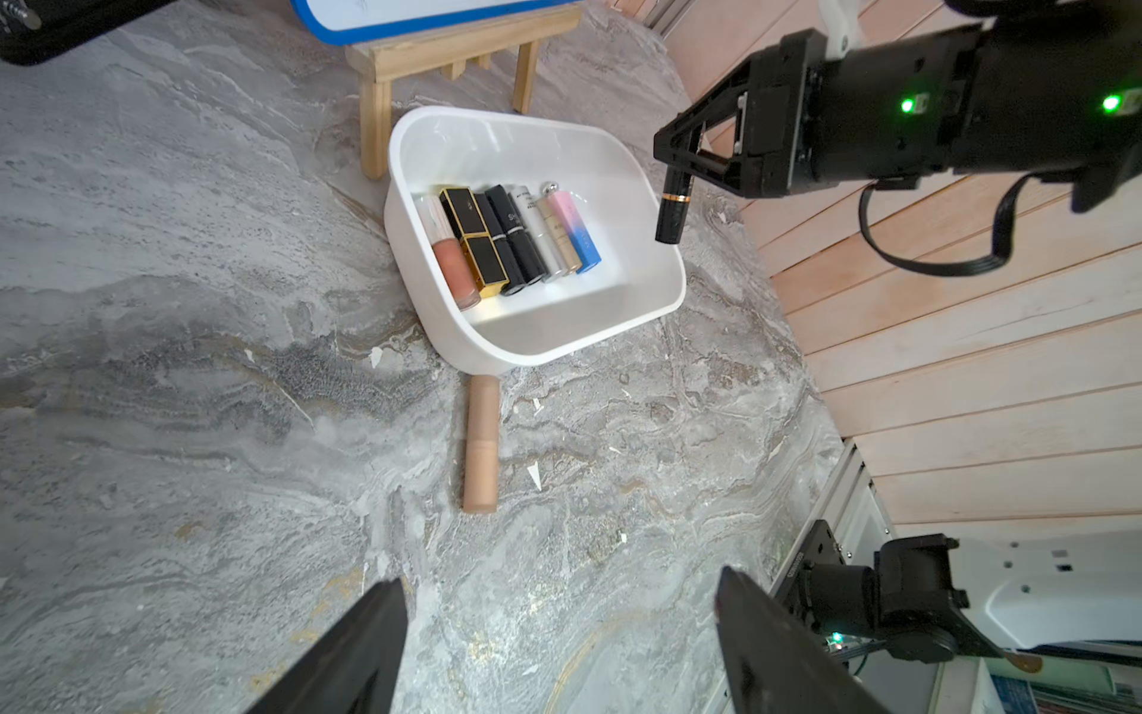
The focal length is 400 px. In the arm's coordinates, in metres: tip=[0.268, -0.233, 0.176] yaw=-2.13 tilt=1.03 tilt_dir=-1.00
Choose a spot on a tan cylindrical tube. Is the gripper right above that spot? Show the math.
Tan cylindrical tube: pixel (482, 445)
Going straight down, the gripper lands at: (390, 572)
Error right in the picture ≈ 0.039 m
Error up in the picture ≈ 0.066 m
Picture right, in the arm's axes = (cos(yaw), sin(yaw)) = (cos(-2.13), sin(-2.13)) = (-0.531, -0.848)
Picture up, in the arm's axes = (-sin(yaw), cos(yaw)) = (0.848, -0.531)
Move = error right × picture right + error up × picture up = 0.039 × (-0.531, -0.848) + 0.066 × (0.848, -0.531) = (0.035, -0.068) m
Goal = tip + move = (0.268, -0.233) + (0.035, -0.068) = (0.303, -0.301) m
Length of the move = √(0.035² + (-0.068)²) = 0.076 m
Lined up (within 0.02 m)? 0.076 ≥ 0.02, so no
